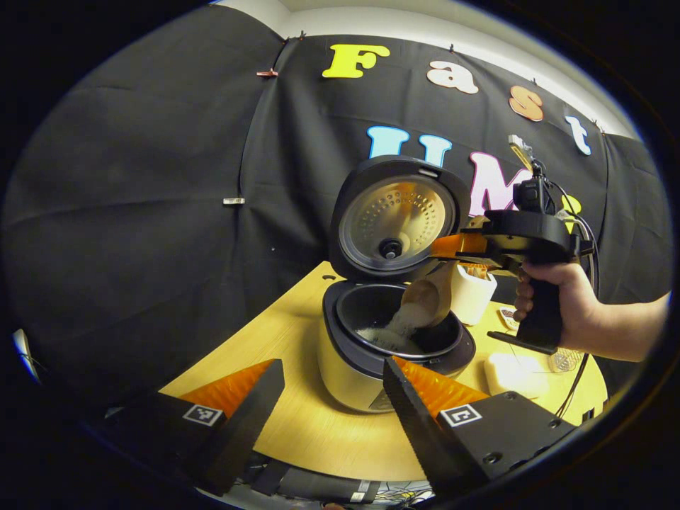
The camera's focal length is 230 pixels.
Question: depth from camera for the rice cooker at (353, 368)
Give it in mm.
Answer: roughly 226 millimetres

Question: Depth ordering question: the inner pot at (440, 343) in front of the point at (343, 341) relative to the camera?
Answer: no

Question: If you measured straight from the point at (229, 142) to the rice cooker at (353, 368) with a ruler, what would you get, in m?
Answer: roughly 0.880 metres

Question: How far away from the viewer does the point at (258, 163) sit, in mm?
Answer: roughly 802 millimetres

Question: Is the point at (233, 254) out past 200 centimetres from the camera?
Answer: no

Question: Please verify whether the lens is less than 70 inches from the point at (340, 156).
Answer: yes

